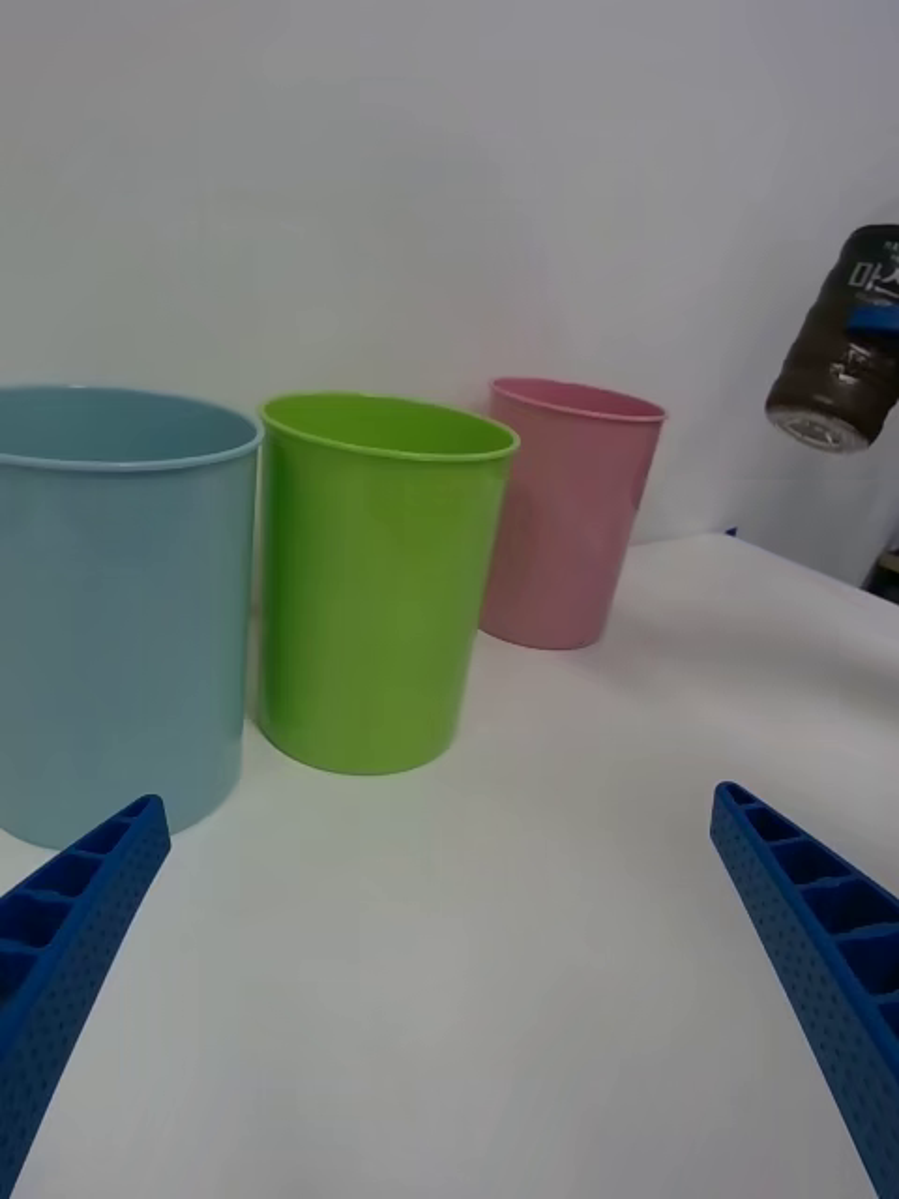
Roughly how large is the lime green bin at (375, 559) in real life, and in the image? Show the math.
Actual span ≈ 26.3 cm
Edges: (386, 773), (390, 398)
Span in pixels = √((390 − 386)² + (773 − 398)²) = 375 px
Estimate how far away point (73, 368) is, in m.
0.47
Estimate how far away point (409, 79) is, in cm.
50.8
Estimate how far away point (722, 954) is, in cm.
37.1
